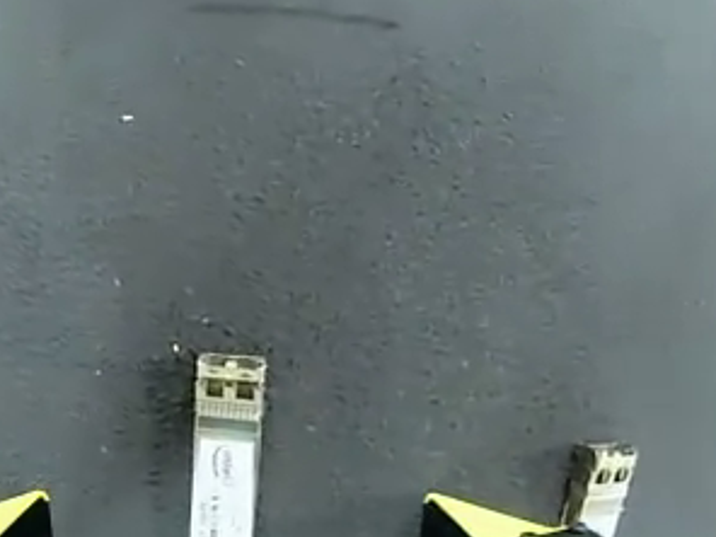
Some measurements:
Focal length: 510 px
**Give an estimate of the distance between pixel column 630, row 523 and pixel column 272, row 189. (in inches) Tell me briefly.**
Roughly 5.3 in in a straight line.

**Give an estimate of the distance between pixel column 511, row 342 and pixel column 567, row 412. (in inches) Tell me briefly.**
Roughly 1.0 in in a straight line.

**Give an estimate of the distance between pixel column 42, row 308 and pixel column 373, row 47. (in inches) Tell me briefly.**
Roughly 4.1 in in a straight line.

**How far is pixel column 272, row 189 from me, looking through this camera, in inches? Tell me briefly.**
Maybe 4.5 in.

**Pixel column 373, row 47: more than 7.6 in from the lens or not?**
no

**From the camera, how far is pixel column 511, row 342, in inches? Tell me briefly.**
Depth: 4.7 in.

